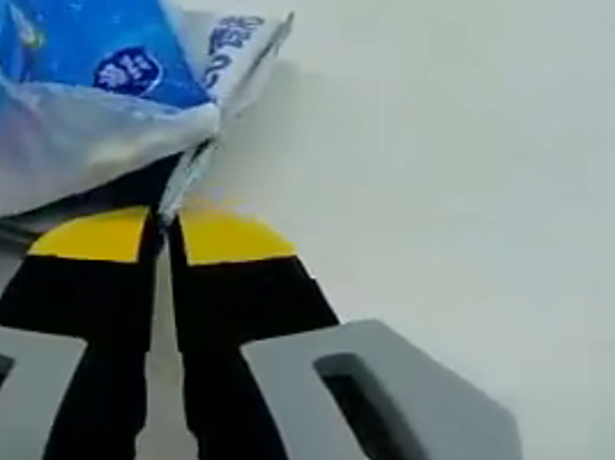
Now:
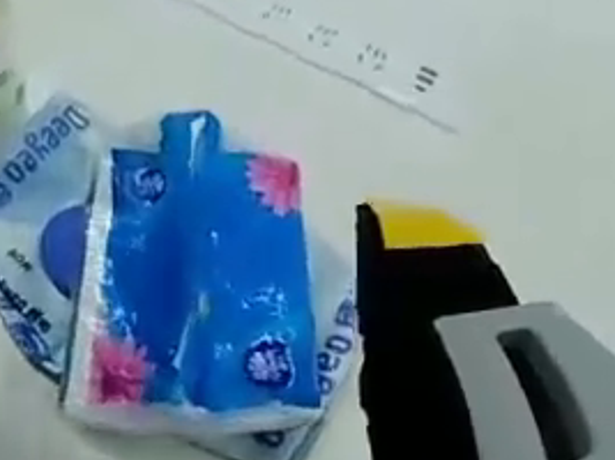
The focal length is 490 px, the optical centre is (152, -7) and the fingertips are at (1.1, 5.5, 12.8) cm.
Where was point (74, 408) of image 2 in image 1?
out of view
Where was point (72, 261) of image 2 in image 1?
out of view
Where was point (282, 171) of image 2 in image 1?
out of view
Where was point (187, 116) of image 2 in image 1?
out of view
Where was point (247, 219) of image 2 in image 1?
out of view
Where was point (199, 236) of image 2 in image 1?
out of view
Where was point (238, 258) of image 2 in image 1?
out of view
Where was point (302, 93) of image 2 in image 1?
out of view
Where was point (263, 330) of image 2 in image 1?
[115, 44]
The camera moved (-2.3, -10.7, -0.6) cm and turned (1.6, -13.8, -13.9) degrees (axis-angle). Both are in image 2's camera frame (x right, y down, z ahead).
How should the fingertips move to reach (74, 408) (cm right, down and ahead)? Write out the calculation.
In image 1: out of view, so can't triangulate
Estimated depth ≈ 14.5 cm
Right of the camera ≈ -3.2 cm
Down from the camera ≈ 17.1 cm
From the fingertips = (right, down, depth) - fingertips = (-3.2, 17.1, 14.5) - (1.1, 5.5, 12.8) = (-4.3, 11.6, 1.7) cm
Is that point where the fingertips would close? no
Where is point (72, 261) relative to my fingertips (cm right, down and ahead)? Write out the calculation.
In image 1: out of view, so can't triangulate
Estimated depth ≈ 20.7 cm
Right of the camera ≈ -3.8 cm
Down from the camera ≈ 12.8 cm
From the fingertips = (right, down, depth) - fingertips = (-3.8, 12.8, 20.7) - (1.1, 5.5, 12.8) = (-4.9, 7.3, 7.9) cm
Is that point where the fingertips would close? no
